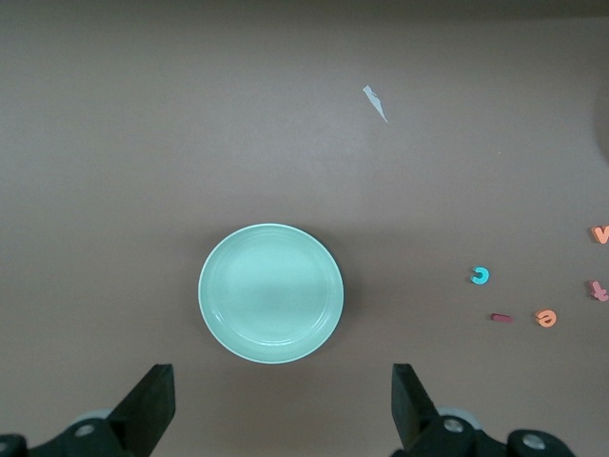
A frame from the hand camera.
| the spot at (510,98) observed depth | 19.2 in |
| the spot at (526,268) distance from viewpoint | 20.4 in |
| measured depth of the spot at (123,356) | 21.3 in |
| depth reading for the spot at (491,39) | 18.8 in |
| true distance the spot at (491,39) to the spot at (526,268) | 12.3 in |
